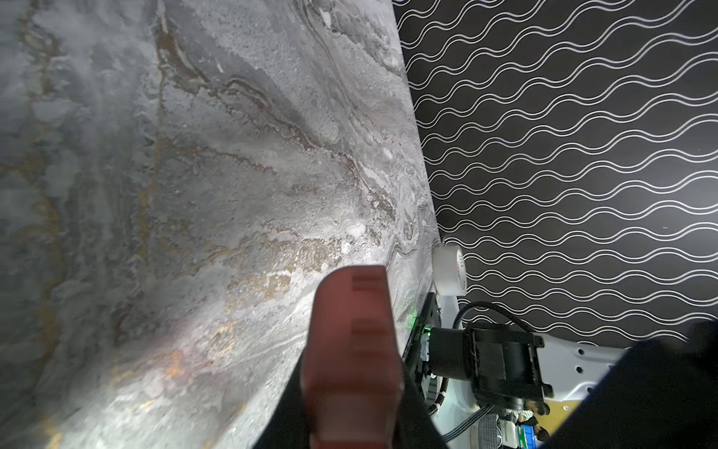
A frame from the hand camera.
- depth to pixel (316,143) (centimetres): 23.3
- pixel (96,195) camera depth (centimetres): 10.2
- depth to pixel (554,409) (centimetres): 27.6
